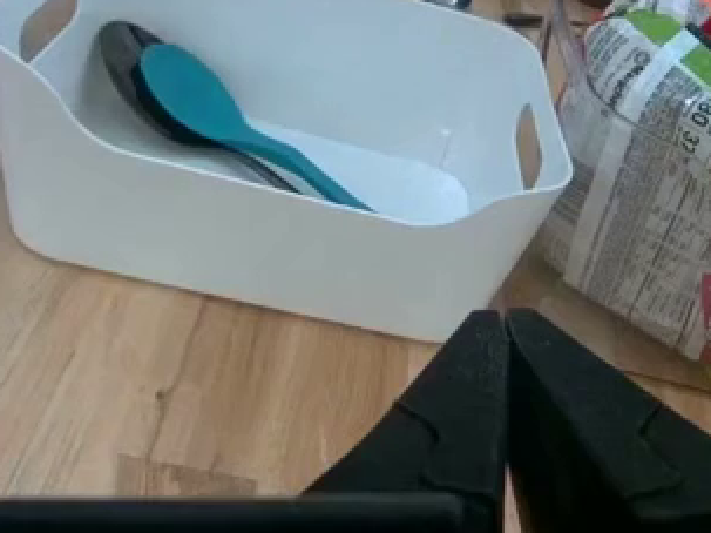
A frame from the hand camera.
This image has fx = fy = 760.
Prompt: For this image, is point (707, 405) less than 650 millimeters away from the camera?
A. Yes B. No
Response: A. Yes

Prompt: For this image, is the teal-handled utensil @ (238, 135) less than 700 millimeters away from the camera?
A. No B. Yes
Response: B. Yes

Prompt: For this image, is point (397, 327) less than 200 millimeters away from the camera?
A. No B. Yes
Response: A. No

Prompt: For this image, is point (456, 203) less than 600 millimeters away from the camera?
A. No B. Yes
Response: B. Yes

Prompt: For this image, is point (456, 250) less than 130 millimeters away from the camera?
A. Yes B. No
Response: B. No

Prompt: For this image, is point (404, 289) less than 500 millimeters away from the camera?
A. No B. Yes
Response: B. Yes

